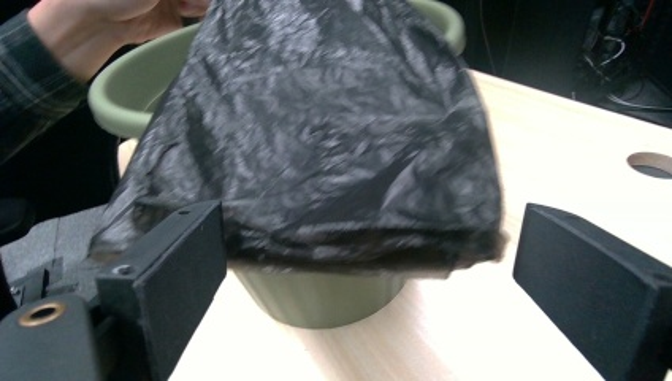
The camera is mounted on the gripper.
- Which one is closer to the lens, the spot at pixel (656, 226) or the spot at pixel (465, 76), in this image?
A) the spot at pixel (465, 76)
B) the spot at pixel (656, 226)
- A
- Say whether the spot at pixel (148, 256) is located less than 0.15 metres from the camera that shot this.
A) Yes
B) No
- A
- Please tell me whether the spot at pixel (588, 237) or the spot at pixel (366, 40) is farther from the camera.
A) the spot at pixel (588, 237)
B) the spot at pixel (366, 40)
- B
